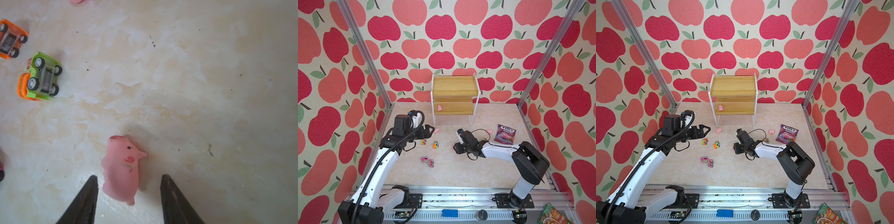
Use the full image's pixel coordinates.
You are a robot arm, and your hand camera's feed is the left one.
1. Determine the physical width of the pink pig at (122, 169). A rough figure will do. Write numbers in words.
Thirty millimetres
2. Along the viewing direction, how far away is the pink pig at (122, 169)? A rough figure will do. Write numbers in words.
One hundred seven millimetres
